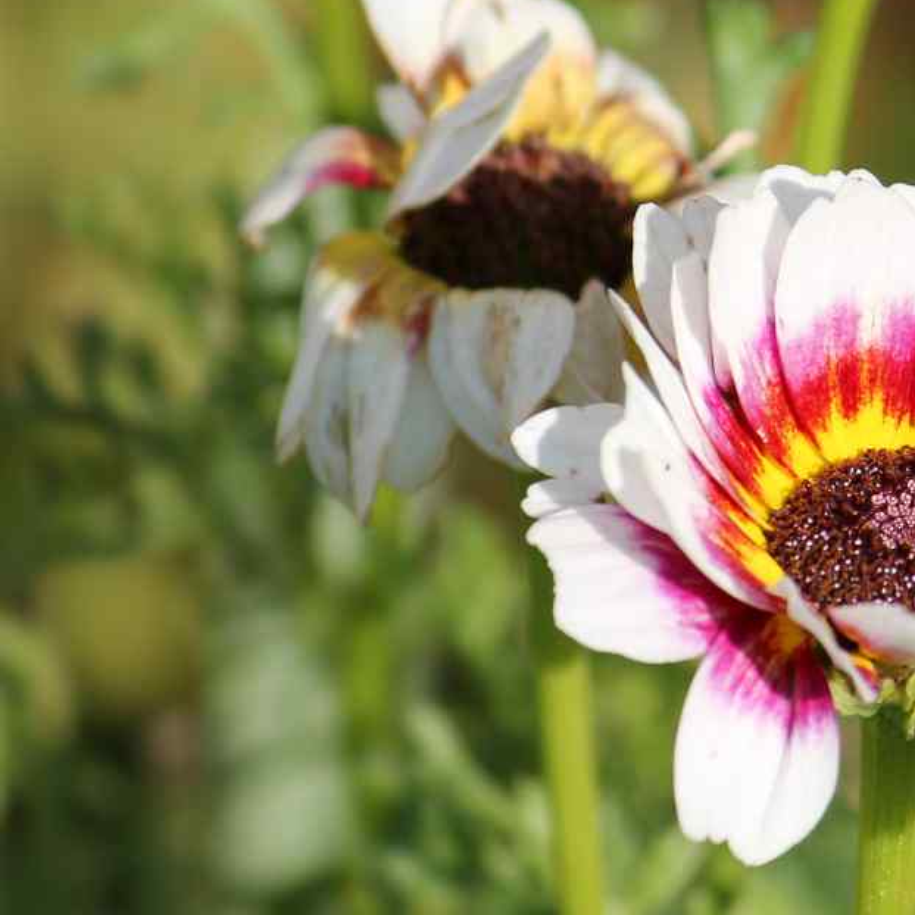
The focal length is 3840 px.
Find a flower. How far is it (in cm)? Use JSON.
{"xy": [896, 481], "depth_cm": 26.9}
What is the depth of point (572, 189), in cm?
30.3
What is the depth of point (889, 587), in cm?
26.0
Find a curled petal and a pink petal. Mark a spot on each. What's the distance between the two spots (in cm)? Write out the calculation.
Curled petal: at (756, 740), depth ≈ 25.0 cm
Pink petal: at (858, 315), depth ≈ 27.3 cm
Offset across the image ≈ 2.8 cm
Depth offset = 27.3 - 25.0 = 2.3 cm
Straight-line distance = sqrt(offset across the image^2 + depth offset^2) = sqrt(2.8^2 + 2.3^2) = 3.6 cm
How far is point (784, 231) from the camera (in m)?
0.27
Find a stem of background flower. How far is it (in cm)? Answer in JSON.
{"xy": [843, 38], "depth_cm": 32.2}
